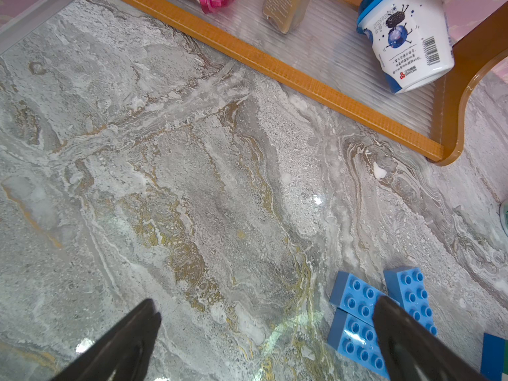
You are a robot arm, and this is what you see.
### How far sideways, vertically and forward or back is the blue brick near (352, 338) from the tool tip, in millimeters?
right by 78, down by 124, forward by 59

